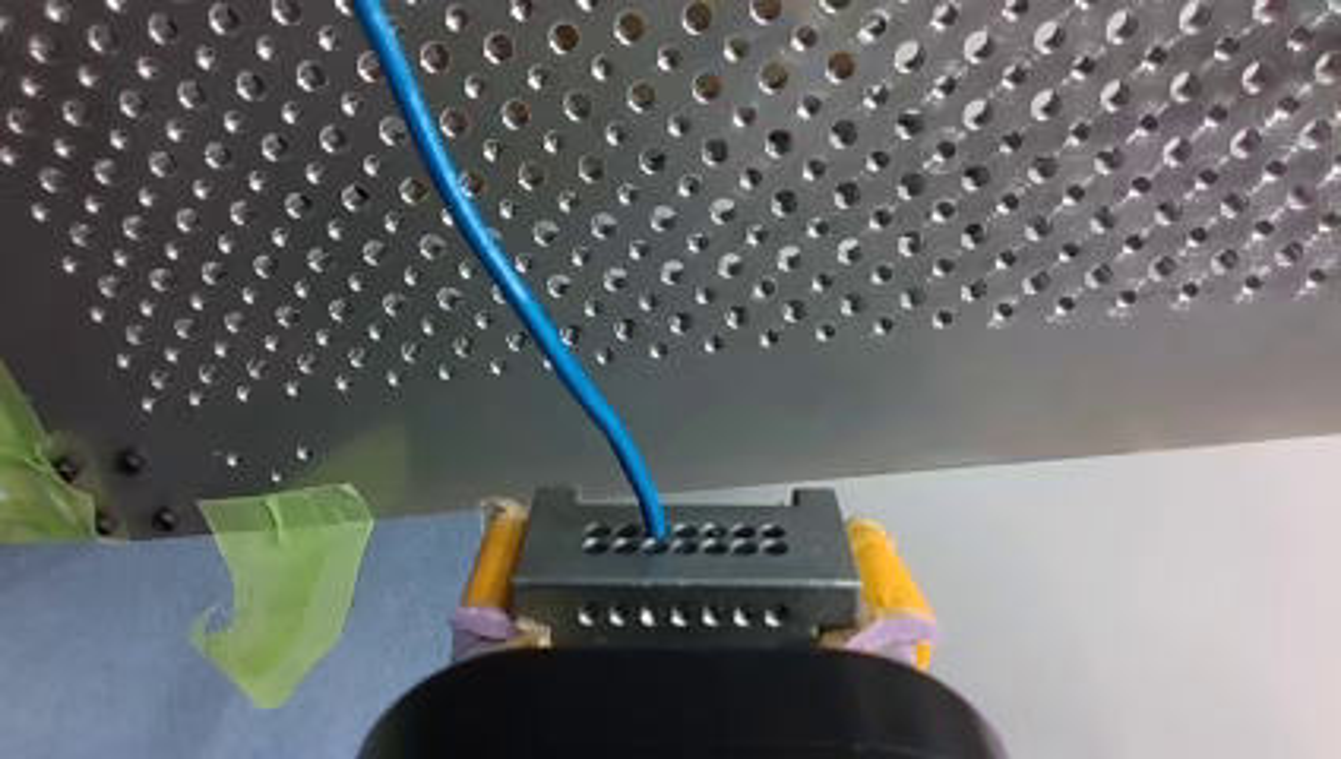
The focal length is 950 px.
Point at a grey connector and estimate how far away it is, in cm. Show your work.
Position in the image: (687, 599)
Edge pixels: (517, 566), (855, 566)
Apparent span = 855 - 517 = 338 px
True span: about 4.0 cm
Depth = focal length * true span / apparent span = 950 * 4.0 / 338 = 11.2 cm
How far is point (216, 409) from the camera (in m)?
0.372
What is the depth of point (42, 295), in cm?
34.7
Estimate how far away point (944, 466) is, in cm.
36.9
